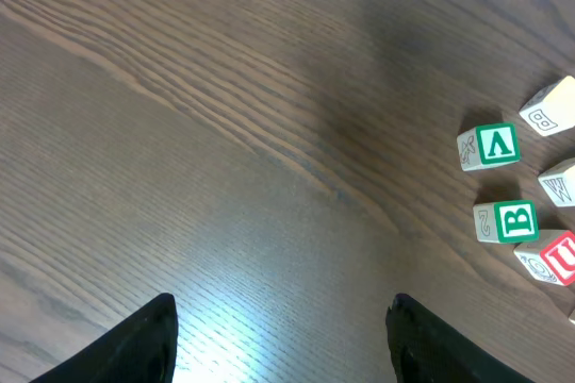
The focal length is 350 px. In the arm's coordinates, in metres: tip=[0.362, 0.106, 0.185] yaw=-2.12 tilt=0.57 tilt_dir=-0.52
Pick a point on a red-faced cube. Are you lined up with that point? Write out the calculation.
Red-faced cube: pixel (557, 260)
Where the gripper would land: (281, 260)
Offset right in the picture ≈ 0.202 m
Offset up in the picture ≈ 0.005 m
Picture right, in the arm's axes = (cos(yaw), sin(yaw)) = (cos(-2.12), sin(-2.12)) = (-0.522, -0.853)
Picture up, in the arm's axes = (-sin(yaw), cos(yaw)) = (0.853, -0.522)
Move = offset right × picture right + offset up × picture up = 0.202 × (-0.522, -0.853) + 0.005 × (0.853, -0.522) = (-0.101, -0.175) m
Goal = tip + move = (0.362, 0.106) + (-0.101, -0.175) = (0.261, -0.069) m
Distance to move = √((-0.101)² + (-0.175)²) = 0.202 m
Lined up (within 0.02 m)? 0.202 ≥ 0.02, so no
